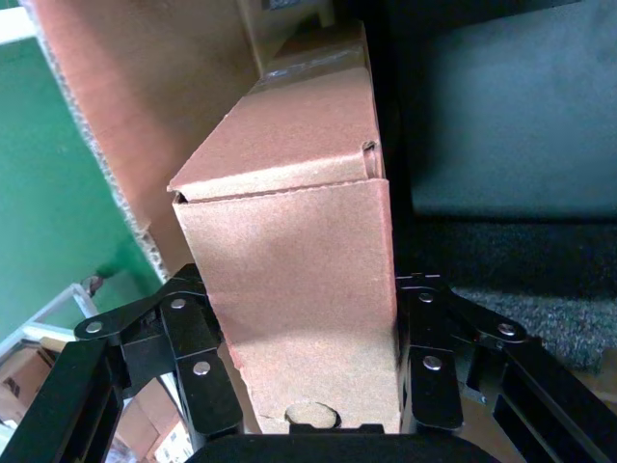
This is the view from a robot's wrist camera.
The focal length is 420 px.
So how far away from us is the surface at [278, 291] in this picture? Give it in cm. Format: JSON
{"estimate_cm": 12.0}

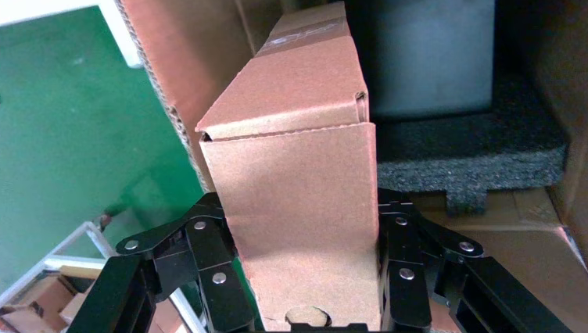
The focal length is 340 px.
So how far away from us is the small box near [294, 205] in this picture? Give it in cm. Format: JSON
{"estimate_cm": 11.8}

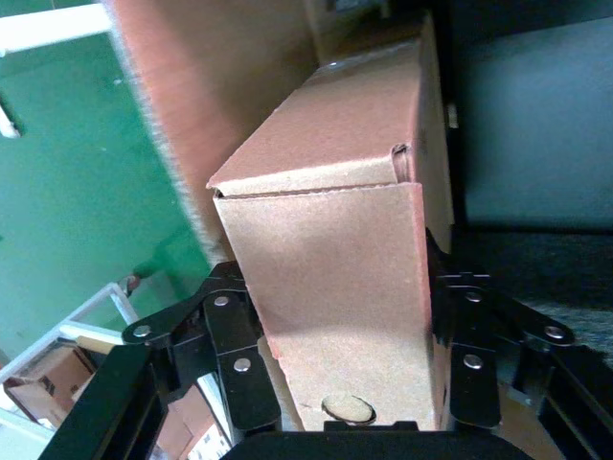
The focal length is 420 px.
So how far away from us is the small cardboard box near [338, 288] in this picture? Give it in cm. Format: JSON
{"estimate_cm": 12.1}

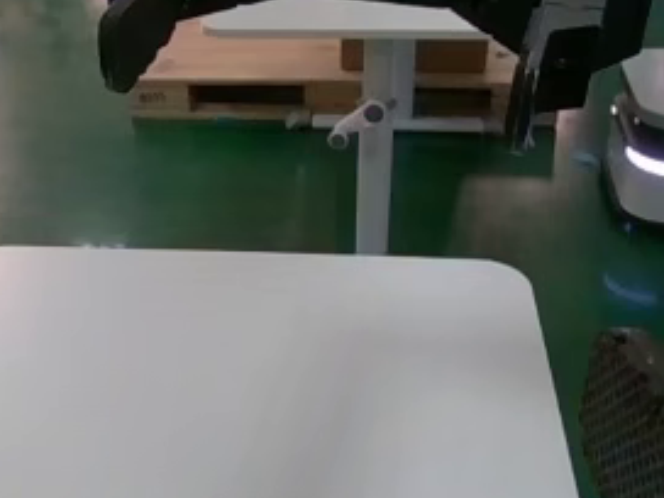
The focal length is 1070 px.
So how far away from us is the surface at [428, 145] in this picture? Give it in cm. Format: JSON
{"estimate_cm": 251.2}

